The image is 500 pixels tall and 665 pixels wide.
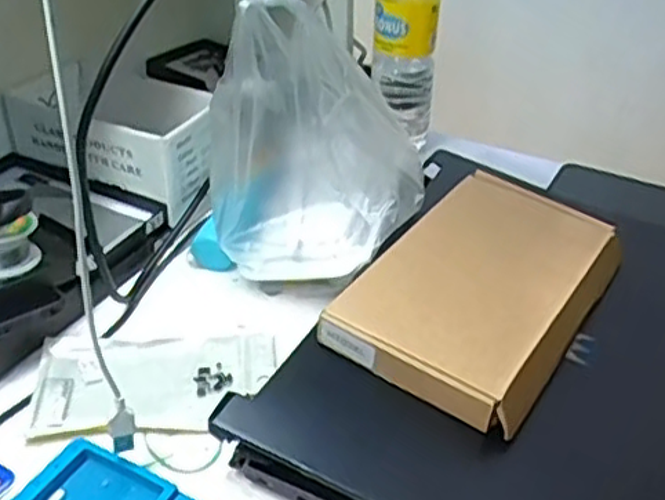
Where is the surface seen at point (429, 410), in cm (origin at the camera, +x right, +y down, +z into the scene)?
(5.9, 9.7, 48.0)

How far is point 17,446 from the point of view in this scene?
49.3 cm

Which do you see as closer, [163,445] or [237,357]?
[163,445]

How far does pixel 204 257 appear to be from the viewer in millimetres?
649

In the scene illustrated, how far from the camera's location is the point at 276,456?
1.438 ft

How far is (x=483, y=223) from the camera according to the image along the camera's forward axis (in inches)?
23.83

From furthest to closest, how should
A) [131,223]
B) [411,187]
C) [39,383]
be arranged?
1. [131,223]
2. [411,187]
3. [39,383]

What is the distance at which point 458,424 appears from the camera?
469mm

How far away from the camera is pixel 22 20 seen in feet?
2.16

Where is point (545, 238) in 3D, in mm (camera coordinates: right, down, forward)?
(161, -9, 595)

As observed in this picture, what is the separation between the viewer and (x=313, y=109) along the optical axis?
0.58m

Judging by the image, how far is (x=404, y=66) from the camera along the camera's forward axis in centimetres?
81.0

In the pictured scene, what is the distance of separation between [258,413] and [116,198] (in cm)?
30.1

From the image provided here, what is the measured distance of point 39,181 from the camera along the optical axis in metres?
0.73

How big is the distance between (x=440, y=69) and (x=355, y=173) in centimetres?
93.9

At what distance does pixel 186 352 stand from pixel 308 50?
23.7 centimetres

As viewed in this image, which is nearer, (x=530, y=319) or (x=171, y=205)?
(x=530, y=319)

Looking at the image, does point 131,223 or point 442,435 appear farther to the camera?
point 131,223

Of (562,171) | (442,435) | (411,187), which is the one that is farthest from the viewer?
(562,171)

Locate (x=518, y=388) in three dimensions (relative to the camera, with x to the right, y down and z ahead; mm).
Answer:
(109, 82, 466)

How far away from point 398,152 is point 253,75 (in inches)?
5.21

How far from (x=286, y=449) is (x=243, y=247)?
0.20 m

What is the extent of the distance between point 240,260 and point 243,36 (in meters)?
0.17
